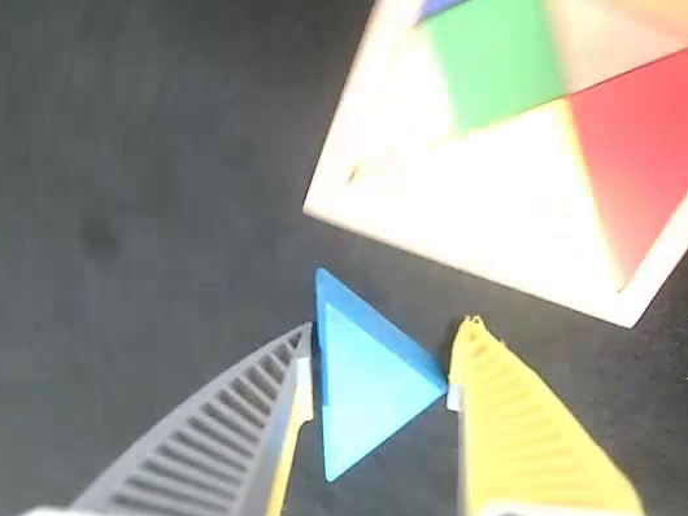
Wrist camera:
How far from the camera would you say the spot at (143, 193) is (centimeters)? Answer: Roughly 20.3 cm.
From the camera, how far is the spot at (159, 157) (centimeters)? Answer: It's roughly 19.7 cm from the lens.
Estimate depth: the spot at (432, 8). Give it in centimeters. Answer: It's about 17.0 cm away.
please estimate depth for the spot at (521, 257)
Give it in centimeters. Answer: Somewhere near 19.9 cm.
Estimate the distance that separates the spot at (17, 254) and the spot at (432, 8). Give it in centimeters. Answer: Looks like 16.7 cm.
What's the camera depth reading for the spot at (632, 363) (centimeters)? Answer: 21.5 cm from the camera.
